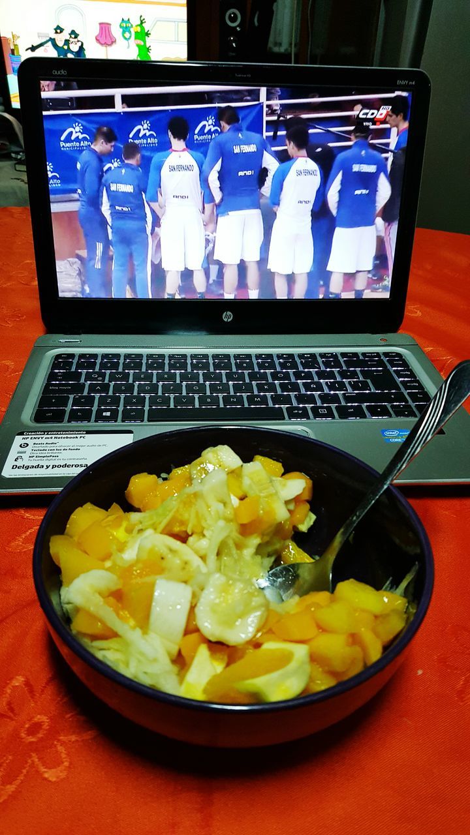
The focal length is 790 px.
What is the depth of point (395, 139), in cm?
64.4
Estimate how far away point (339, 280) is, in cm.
68.7
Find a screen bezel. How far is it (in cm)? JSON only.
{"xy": [219, 308], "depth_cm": 68.2}
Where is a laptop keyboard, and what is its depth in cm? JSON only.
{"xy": [228, 387], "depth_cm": 60.2}
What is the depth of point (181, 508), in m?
0.419
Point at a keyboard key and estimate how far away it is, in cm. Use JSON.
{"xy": [217, 414], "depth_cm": 56.9}
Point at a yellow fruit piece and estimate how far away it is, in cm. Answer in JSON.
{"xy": [244, 674], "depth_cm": 34.6}
